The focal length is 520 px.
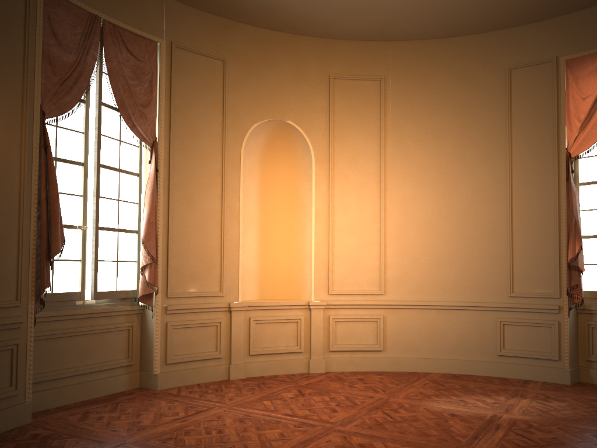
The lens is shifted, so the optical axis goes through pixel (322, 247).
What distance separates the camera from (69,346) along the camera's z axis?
4917 mm

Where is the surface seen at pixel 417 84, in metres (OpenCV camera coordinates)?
(1.23, -2.11, 6.68)

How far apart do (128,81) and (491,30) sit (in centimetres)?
436

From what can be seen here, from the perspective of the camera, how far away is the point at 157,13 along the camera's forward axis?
5586 millimetres

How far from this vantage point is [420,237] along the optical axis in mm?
6592

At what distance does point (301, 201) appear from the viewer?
22.2 ft

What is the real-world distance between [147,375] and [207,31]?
3.94m

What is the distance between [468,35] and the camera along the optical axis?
21.5 feet

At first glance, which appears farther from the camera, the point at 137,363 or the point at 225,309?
the point at 225,309

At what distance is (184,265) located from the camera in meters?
5.74

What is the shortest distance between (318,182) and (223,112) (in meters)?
1.44

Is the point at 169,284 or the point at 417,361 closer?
the point at 169,284

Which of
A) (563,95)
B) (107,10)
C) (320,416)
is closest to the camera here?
(320,416)

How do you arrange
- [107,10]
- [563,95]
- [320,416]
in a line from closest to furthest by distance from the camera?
1. [320,416]
2. [107,10]
3. [563,95]

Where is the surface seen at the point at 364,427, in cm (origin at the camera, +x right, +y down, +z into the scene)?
(34, 146, 420)

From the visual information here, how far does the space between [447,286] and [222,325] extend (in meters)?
2.81

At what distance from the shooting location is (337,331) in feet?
21.5

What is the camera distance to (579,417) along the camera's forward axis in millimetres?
4515

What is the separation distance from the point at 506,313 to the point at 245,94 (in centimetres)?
412

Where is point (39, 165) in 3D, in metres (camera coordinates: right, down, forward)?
(-2.45, -0.71, 4.48)

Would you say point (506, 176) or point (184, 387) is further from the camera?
point (506, 176)

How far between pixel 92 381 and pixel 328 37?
16.1ft

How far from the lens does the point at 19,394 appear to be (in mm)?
4221
